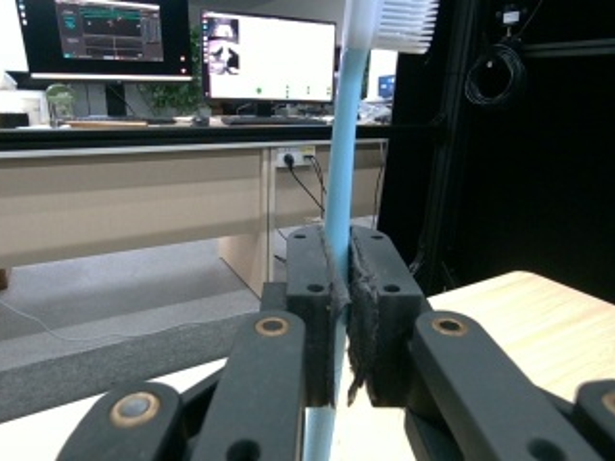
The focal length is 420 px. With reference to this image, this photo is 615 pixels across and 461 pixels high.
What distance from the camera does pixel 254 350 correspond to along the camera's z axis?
6.4 cm

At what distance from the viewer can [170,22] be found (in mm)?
1736

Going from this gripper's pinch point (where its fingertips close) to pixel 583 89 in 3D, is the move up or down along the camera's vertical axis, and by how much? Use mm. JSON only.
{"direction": "up", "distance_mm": 381}

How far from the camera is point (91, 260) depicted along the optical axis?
2.179 metres

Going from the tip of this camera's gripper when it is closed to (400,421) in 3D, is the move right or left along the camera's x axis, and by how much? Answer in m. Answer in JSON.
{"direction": "right", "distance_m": 0.071}

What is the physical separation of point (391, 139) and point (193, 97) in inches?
110.83

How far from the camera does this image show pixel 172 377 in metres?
0.391

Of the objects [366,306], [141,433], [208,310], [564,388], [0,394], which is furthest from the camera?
[208,310]

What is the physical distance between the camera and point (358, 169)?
188.8 centimetres

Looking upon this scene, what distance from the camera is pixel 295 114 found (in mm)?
2057

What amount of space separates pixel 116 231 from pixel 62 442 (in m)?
1.233

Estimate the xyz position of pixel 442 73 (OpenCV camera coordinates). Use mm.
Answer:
(452, -523, 1396)

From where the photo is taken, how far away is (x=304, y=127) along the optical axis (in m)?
1.153

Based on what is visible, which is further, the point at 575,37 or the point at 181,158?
the point at 181,158

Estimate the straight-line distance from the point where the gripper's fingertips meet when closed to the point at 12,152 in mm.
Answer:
935

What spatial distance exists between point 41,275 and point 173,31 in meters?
1.309

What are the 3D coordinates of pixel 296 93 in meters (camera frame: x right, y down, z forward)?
(-0.051, -0.644, 1.954)

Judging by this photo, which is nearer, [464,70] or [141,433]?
[141,433]

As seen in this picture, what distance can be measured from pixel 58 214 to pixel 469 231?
1379 mm

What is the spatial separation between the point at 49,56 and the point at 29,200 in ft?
2.266

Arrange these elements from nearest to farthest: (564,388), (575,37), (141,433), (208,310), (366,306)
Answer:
(141,433) → (366,306) → (564,388) → (575,37) → (208,310)

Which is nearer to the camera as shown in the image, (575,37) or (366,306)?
(366,306)

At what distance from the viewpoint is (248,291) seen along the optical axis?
1.951 m

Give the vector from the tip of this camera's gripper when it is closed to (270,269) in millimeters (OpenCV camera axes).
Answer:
(-171, 163, 1691)

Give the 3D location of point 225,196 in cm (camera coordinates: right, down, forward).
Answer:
(-31.9, -13.1, 162.2)

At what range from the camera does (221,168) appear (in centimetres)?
156.5

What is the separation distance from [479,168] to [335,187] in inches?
56.70
